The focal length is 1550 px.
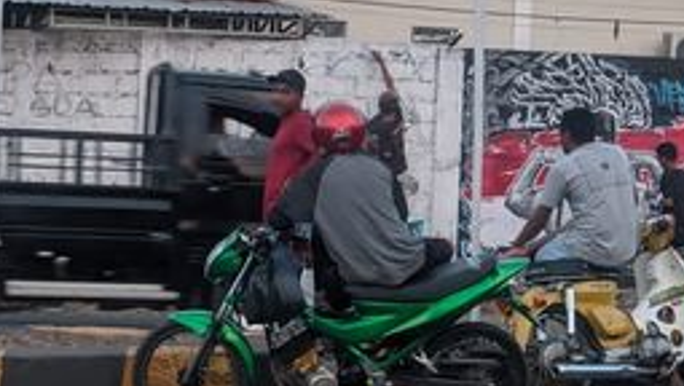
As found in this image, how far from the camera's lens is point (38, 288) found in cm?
1021

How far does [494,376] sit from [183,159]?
12.0ft

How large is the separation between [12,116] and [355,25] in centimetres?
630

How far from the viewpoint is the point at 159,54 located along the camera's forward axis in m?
14.9

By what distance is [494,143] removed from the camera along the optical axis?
14879 millimetres

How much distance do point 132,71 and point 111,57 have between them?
25 centimetres

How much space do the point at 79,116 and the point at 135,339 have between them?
700cm

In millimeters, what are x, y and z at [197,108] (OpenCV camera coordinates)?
(-1011, -589, 10804)

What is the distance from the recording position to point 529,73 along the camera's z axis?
1489 cm

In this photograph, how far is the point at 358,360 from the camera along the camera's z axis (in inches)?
294

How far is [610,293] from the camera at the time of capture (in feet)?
28.1

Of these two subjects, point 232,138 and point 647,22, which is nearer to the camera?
point 232,138

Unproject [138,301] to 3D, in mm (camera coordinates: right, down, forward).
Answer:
(-1371, 732, 10424)

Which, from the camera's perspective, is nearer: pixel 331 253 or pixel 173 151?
pixel 331 253

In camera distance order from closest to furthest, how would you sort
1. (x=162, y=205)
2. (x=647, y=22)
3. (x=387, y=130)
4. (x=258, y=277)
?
(x=258, y=277), (x=162, y=205), (x=387, y=130), (x=647, y=22)

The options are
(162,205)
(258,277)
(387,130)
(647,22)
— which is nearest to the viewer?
(258,277)

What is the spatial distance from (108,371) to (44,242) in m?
2.69

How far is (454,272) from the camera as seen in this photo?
755 centimetres

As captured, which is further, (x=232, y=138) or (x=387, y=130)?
(x=387, y=130)

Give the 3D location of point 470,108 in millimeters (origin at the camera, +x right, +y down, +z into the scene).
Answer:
(1227, -812, 15013)

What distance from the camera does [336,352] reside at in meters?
7.50

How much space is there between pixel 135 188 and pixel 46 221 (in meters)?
0.63

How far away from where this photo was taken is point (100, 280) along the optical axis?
408 inches
